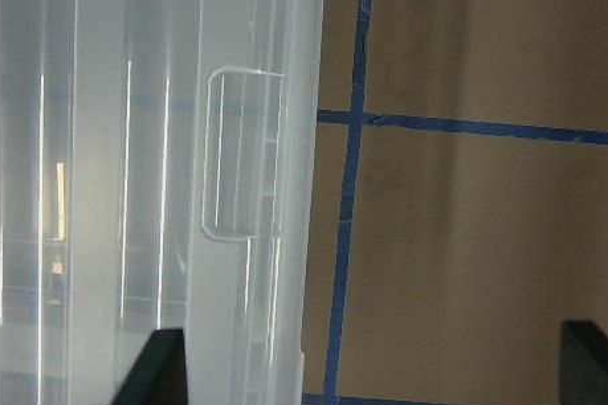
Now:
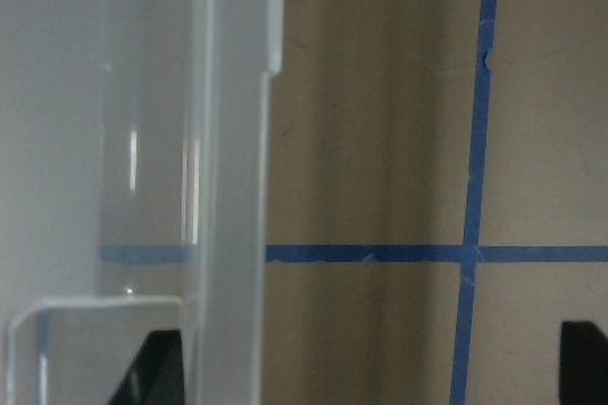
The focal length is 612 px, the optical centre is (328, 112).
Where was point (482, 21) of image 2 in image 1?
out of view
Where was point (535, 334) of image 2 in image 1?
out of view
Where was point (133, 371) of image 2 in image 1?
on the gripper
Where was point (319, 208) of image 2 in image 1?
[543, 101]
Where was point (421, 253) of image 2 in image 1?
out of view
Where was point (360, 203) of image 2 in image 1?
[574, 99]
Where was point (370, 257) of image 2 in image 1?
[578, 138]
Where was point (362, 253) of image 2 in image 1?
[572, 135]
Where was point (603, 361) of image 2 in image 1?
on the gripper
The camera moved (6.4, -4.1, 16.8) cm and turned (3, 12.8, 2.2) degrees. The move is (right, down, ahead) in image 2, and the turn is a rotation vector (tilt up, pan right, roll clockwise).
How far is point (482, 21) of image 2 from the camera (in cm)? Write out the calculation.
In image 1: out of view, so can't triangulate
Depth by eye ≈ 35.3 cm
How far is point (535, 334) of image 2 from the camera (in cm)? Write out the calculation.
In image 1: out of view, so can't triangulate
Depth by eye ≈ 37.5 cm
